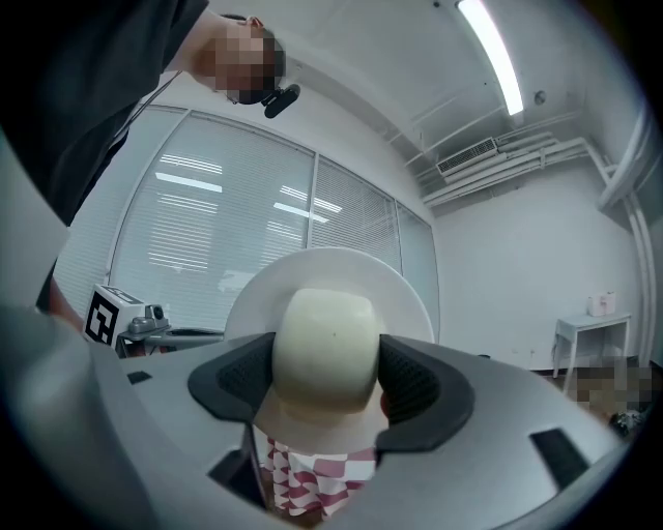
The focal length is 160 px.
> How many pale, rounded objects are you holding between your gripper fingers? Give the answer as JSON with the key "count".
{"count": 1}
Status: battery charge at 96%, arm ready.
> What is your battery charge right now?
96%
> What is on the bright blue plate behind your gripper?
The plate behind the gripper is white, not bright blue.
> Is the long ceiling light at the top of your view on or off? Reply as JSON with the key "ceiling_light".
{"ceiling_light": "on"}
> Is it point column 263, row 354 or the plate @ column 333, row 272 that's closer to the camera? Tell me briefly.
Point column 263, row 354 is closer.
